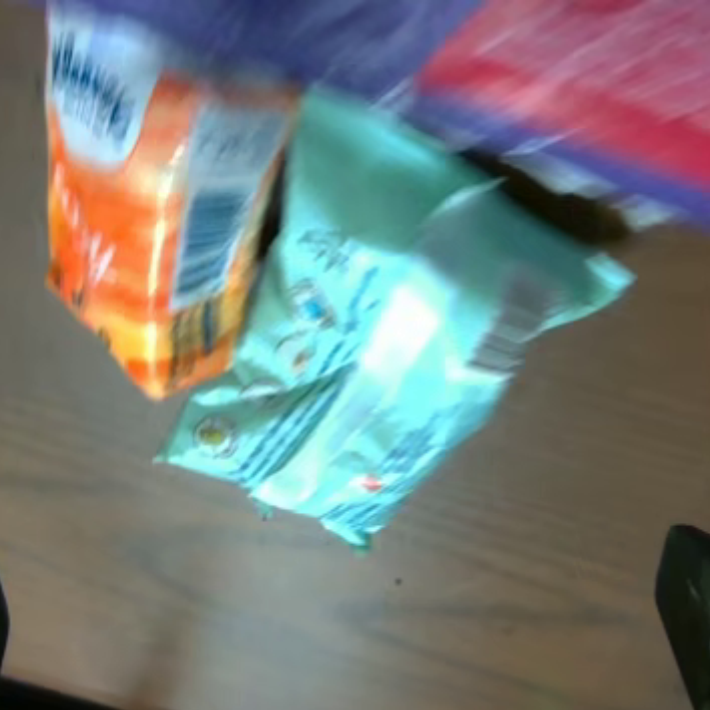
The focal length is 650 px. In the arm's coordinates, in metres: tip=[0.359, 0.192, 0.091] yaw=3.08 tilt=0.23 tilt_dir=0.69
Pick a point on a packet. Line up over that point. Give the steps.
Packet: pixel (418, 279)
Going straight down, the gripper lands at: (362, 351)
Gap right in the picture: about 0.011 m
Gap up in the picture: about 0.021 m
Picture right, in the arm's axes = (cos(yaw), sin(yaw)) = (cos(3.08), sin(3.08)) = (-0.998, 0.062)
Picture up, in the arm's axes = (-sin(yaw), cos(yaw)) = (-0.062, -0.998)
Move = gap right * picture right + gap up * picture up = 0.011 * (-0.998, 0.062) + 0.021 * (-0.062, -0.998) = (-0.012, -0.020) m
Goal = tip + move = (0.359, 0.192) + (-0.012, -0.020) = (0.347, 0.172) m
Distance to move = sqrt((-0.012)^2 + (-0.020)^2) = 0.023 m
Lined up before moving (within 0.02 m)? 0.023 >= 0.02, so no
